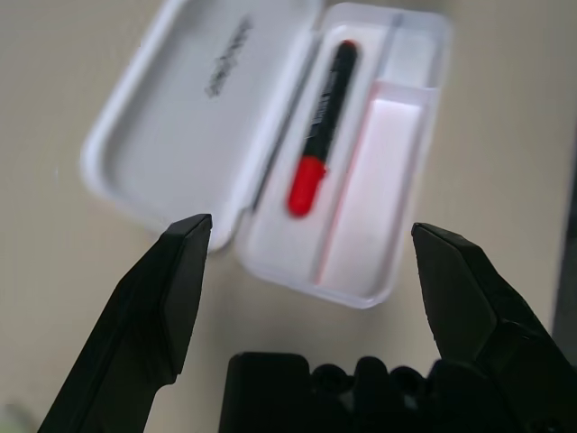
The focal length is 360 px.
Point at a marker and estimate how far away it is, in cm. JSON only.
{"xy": [311, 169], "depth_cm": 20.3}
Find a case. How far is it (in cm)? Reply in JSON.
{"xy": [213, 101], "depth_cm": 18.1}
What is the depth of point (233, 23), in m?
0.186
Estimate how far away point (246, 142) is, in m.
0.204
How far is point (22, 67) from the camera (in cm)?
27.8
